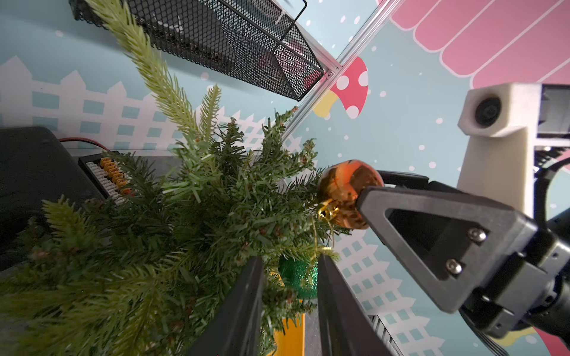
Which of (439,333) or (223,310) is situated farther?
(439,333)

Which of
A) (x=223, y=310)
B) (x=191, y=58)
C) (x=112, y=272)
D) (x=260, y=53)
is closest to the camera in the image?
(x=223, y=310)

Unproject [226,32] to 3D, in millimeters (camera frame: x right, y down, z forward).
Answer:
(-76, -164, 249)

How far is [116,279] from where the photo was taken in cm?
12.4

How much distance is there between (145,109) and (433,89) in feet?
2.51

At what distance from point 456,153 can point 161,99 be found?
27.55 inches

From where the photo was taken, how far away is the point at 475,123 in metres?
0.15

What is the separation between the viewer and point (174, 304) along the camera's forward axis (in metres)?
0.13

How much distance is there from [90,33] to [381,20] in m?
0.73

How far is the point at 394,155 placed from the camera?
2.124 feet

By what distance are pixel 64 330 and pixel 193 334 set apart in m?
0.06

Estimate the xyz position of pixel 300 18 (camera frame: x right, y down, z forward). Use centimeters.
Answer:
(3.3, -36.8, 50.5)

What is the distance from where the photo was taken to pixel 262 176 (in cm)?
14.5

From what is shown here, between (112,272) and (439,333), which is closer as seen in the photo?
(112,272)

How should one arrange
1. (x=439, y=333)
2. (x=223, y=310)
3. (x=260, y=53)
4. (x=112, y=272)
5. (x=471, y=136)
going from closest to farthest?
(x=223, y=310) < (x=112, y=272) < (x=471, y=136) < (x=260, y=53) < (x=439, y=333)

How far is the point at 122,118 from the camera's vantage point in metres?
0.44

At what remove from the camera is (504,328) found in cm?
11.3

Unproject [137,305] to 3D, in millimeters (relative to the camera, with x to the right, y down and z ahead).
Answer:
(-95, 78, 126)

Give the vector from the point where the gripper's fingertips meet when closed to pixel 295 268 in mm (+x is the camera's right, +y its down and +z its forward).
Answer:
(8, 34, 93)

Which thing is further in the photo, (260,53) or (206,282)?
(260,53)

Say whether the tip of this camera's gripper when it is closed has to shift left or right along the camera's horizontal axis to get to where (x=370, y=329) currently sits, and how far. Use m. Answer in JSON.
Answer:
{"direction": "right", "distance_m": 0.025}

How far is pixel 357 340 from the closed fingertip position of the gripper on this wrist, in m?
0.04

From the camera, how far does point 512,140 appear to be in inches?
5.24

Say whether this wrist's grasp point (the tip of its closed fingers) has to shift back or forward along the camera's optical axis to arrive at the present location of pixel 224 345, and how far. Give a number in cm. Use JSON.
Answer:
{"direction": "back", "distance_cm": 4.1}

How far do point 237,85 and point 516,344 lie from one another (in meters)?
0.98

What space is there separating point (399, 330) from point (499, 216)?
789 millimetres

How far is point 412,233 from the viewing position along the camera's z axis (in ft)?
0.43
